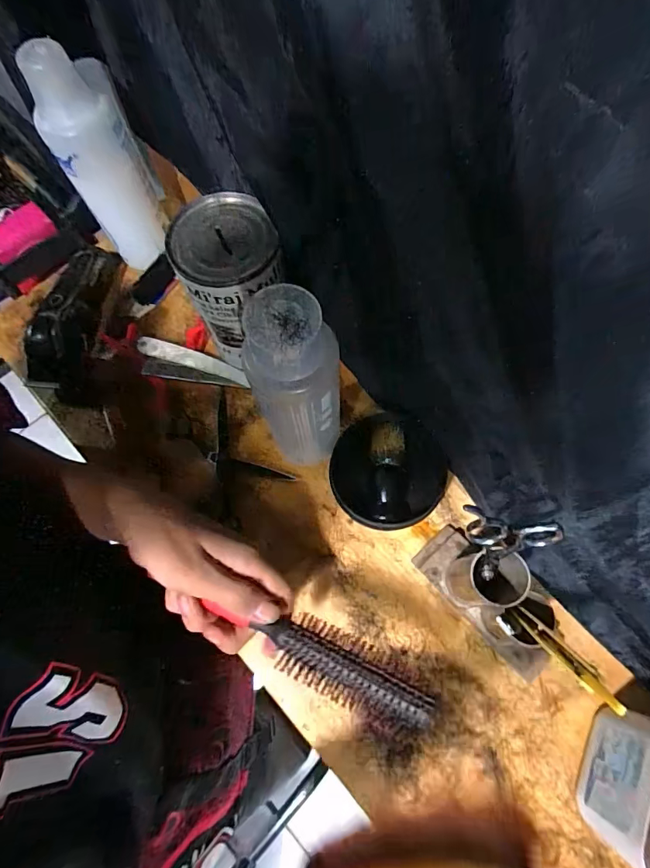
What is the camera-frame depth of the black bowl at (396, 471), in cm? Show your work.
Opposite edges: (328, 471), (449, 471)
True size across the view ≈ 10.8 cm
Size in the image = 449 - 328 = 121 px
Focal length ≈ 440 px
Depth = focal length · true size / size in the image = 440 · 10.8 / 121 = 39.3 cm
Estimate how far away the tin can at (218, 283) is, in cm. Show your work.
Opposite edges: (166, 233), (241, 367)
True size across the view ≈ 13.3 cm
Size in the image = √((241 - 166)² + (367 - 233)²) = 154 px
Depth = focal length · true size / size in the image = 440 · 13.3 / 154 = 38.0 cm
